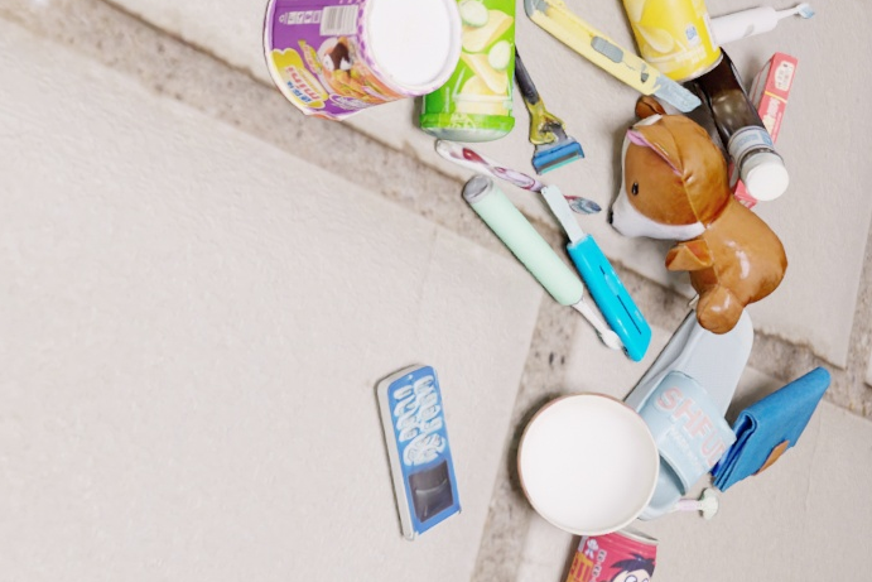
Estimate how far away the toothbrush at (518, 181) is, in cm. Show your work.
Opposite edges: (434, 144), (600, 211)
True size across the line of sight ≈ 14.5 cm
Size in the image = √((600 - 434)² + (211 - 144)²) = 179 px
Focal length ≈ 1160 px
Depth = focal length · true size / size in the image = 1160 · 14.5 / 179 = 94.0 cm
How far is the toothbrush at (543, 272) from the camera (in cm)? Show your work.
Opposite edges: (467, 179), (622, 350)
True size across the line of sight ≈ 19.0 cm
Size in the image = √((622 - 467)² + (350 - 179)²) = 231 px
Depth = focal length · true size / size in the image = 1160 · 19.0 / 231 = 95.4 cm
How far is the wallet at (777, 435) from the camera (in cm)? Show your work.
Opposite edges: (711, 478), (830, 373)
True size across the line of sight ≈ 15.6 cm
Size in the image = √((830 - 711)² + (478 - 373)²) = 159 px
Depth = focal length · true size / size in the image = 1160 · 15.6 / 159 = 113.8 cm
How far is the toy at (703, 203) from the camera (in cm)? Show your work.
Opposite edges: (626, 129), (772, 293)
True size across the line of sight ≈ 19.3 cm
Size in the image = √((772 - 626)² + (293 - 129)²) = 220 px
Depth = focal length · true size / size in the image = 1160 · 19.3 / 220 = 101.8 cm
